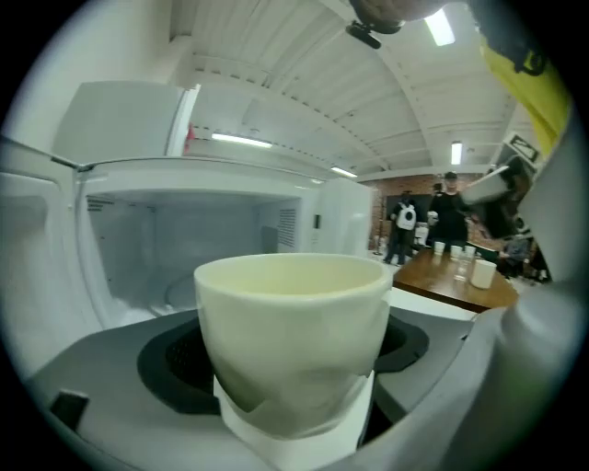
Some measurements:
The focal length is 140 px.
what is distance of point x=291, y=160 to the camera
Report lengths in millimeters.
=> 4050 mm
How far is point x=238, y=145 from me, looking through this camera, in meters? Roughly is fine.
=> 3.12 m
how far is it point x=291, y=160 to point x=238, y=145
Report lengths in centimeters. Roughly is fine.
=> 164 cm
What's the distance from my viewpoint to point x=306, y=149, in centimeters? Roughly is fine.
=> 364 cm
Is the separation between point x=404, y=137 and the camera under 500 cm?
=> Yes
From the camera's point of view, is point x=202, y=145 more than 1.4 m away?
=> Yes
